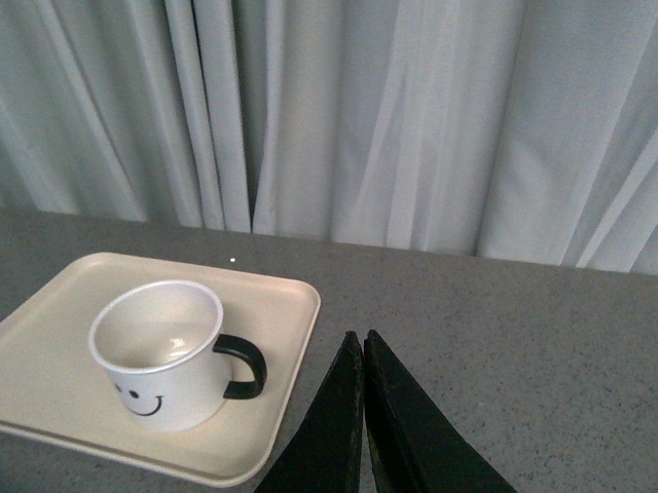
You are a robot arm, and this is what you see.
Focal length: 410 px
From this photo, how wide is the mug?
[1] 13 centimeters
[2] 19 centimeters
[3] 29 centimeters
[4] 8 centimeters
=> 4
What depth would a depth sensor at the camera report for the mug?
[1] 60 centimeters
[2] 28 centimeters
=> 2
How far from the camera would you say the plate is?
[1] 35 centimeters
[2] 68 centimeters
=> 1
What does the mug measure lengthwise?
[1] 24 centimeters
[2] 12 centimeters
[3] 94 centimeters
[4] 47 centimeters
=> 2
